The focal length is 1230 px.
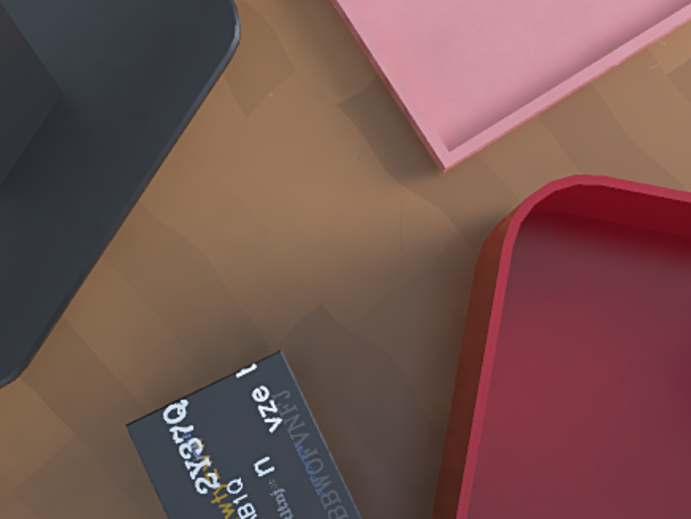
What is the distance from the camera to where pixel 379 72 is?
571mm

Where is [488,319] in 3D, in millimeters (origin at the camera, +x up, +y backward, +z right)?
(-24, -494, 57)

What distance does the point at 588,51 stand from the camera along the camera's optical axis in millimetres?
579

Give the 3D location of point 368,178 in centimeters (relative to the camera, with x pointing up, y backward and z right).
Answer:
(3.7, -57.0, 1.1)

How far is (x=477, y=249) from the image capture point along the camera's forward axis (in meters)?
0.568

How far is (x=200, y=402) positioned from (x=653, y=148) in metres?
0.248

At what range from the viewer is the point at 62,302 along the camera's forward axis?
0.546 meters

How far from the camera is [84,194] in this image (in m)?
0.552

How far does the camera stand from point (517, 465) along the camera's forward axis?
55.4 centimetres

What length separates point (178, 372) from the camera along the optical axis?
1.819 feet

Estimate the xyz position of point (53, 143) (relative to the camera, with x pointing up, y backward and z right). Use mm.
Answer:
(52, -554, -133)

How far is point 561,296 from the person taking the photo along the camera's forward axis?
56.4cm

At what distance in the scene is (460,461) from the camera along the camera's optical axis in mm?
498
